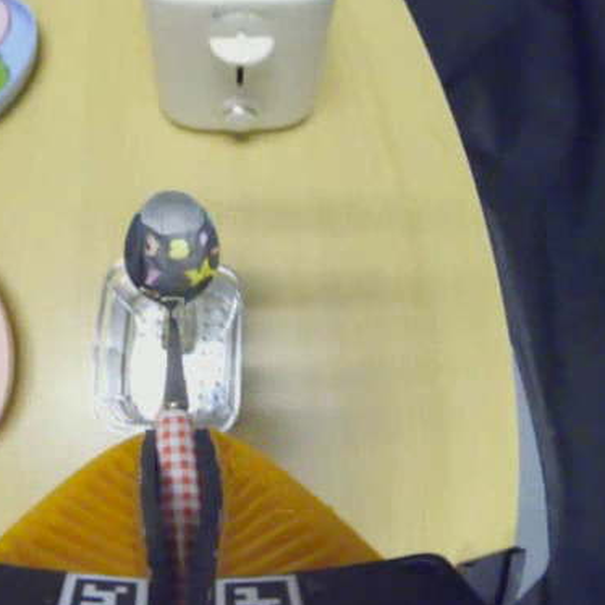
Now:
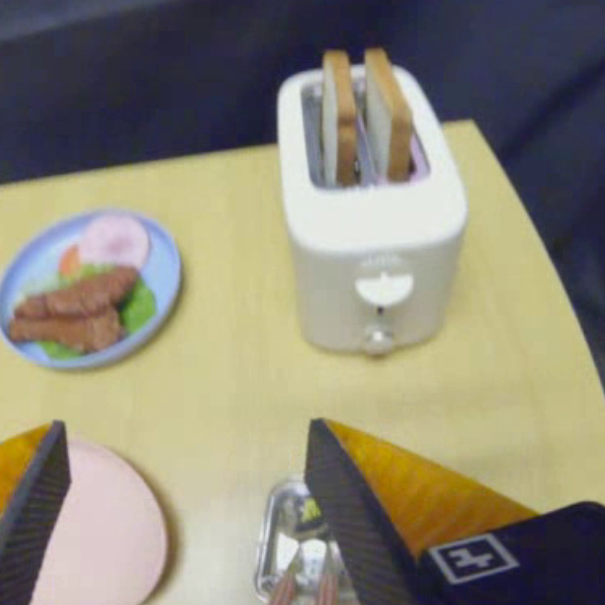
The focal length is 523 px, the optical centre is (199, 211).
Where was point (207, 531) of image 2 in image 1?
[54, 338]
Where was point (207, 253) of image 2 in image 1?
[68, 28]
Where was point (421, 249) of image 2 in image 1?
[282, 8]
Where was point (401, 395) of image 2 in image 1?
[266, 186]
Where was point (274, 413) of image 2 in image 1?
[126, 198]
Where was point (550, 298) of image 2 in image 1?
[431, 106]
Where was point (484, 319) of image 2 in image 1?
[356, 114]
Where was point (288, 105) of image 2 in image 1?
out of view
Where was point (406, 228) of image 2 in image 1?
out of view
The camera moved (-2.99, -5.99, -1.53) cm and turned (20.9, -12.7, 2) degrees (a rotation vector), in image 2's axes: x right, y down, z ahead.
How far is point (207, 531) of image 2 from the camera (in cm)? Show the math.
Same point in image 1: (54, 338)
Lens distortion: too large to triangulate
Depth by eye ≈ 32.1 cm
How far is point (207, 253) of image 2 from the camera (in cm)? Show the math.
Same point in image 1: (68, 28)
Lens distortion: too large to triangulate
Depth by eye ≈ 54.1 cm
